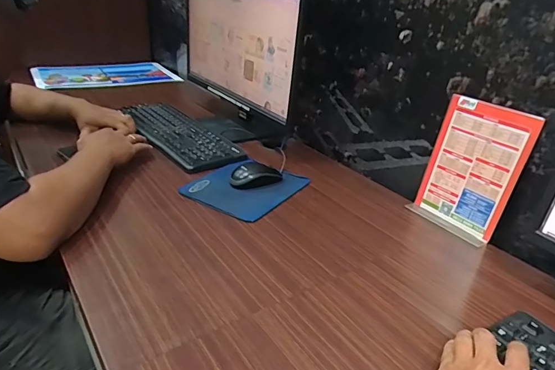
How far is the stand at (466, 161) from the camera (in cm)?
67.5
